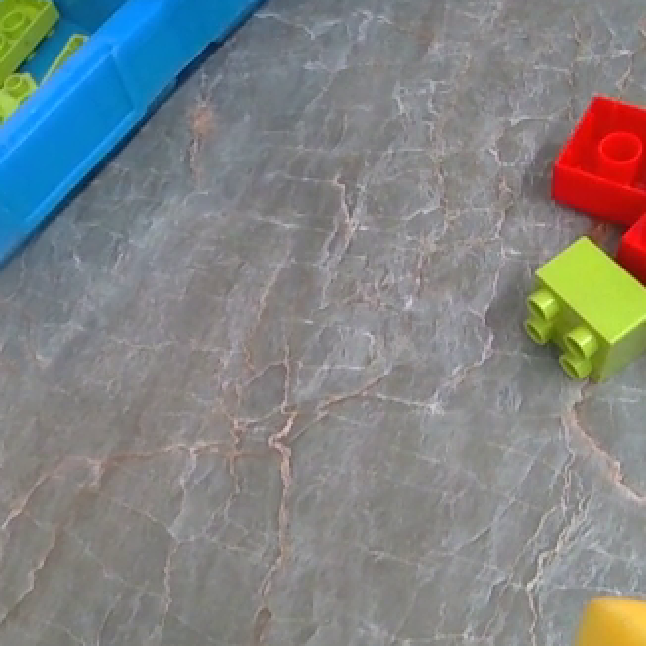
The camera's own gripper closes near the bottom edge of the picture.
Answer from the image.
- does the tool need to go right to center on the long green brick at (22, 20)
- No.
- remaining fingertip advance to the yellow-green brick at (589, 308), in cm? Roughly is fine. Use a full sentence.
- The approach depth from the fingertips to the yellow-green brick at (589, 308) is about 14 cm.
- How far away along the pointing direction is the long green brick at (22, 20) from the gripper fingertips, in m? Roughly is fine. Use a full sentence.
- The approach depth from the fingertips to the long green brick at (22, 20) is about 0.33 m.
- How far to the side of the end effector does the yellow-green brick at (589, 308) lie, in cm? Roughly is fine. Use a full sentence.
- Relative to the jaws, the side-to-side position of the yellow-green brick at (589, 308) is 9 cm to the right.
